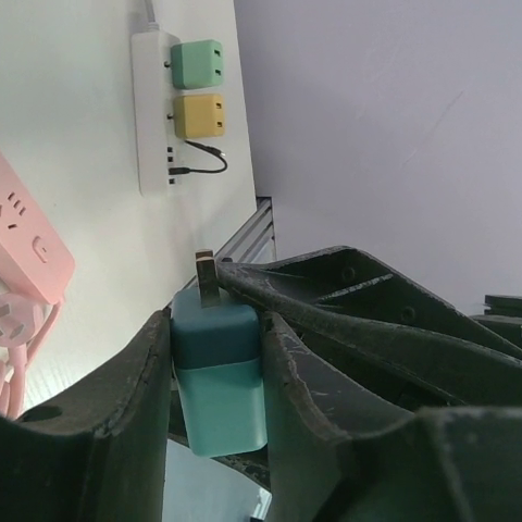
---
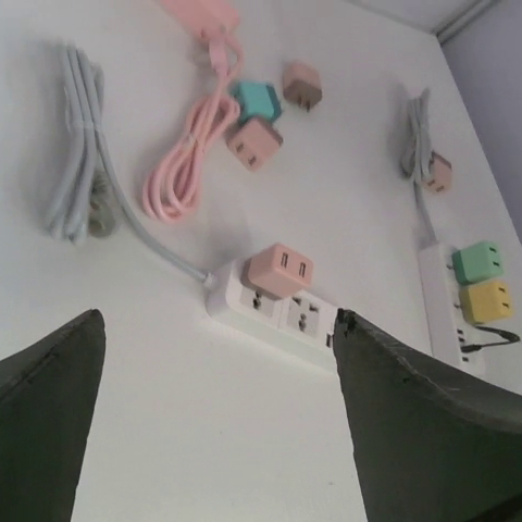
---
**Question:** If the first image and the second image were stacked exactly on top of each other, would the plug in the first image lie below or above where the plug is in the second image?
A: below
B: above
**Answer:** B

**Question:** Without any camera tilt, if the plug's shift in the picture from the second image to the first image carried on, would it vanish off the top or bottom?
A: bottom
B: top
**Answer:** B

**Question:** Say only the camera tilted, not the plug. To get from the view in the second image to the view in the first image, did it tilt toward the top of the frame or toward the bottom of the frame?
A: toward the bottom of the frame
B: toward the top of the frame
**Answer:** A

